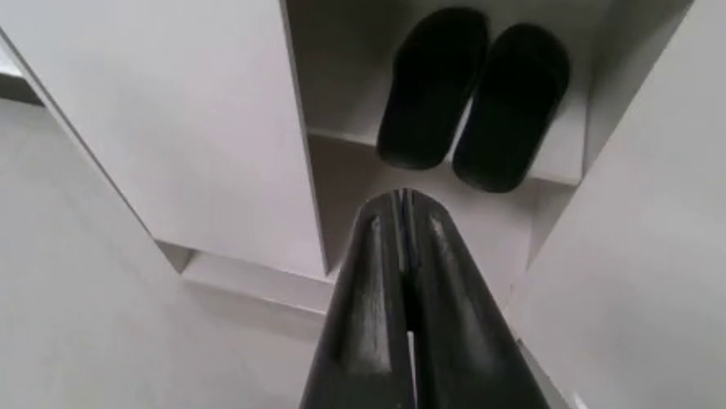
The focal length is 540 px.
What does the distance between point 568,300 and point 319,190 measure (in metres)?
0.409

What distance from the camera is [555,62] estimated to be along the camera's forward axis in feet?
2.078

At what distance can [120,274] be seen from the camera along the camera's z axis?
0.993 meters

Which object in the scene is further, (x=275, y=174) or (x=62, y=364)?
(x=62, y=364)

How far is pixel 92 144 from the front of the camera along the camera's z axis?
63.2 cm

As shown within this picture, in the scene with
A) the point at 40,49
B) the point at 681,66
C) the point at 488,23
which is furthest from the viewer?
the point at 488,23

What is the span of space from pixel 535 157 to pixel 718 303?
9.96 inches

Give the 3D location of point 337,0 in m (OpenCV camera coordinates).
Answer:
(-0.034, -0.268, 0.721)

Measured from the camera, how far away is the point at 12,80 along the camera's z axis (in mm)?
1135

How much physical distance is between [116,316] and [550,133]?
791 mm

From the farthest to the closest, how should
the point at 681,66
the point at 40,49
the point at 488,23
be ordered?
the point at 488,23, the point at 40,49, the point at 681,66

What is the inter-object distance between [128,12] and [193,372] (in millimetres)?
646

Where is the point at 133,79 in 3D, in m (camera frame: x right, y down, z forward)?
(-0.217, -0.118, 0.512)

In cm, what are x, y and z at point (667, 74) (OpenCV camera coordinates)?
(20.6, -8.8, 36.5)

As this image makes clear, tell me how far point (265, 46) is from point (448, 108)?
261 mm

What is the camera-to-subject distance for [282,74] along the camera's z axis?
18.08 inches

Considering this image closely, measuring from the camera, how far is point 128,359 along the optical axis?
2.999 ft

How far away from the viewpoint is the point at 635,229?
1.495ft

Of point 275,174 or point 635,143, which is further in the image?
point 275,174

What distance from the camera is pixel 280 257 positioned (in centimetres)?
77.6

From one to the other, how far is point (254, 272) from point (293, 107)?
0.510 m

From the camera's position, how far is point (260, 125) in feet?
1.725
